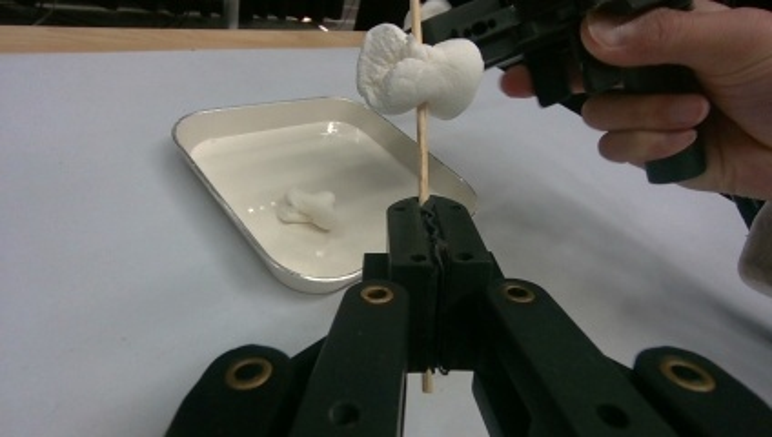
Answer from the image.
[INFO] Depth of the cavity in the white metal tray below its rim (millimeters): 16
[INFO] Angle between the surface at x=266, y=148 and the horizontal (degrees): 1
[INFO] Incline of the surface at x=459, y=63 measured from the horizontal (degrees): 72
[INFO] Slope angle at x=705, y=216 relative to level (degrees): 0
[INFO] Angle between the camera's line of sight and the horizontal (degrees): 39
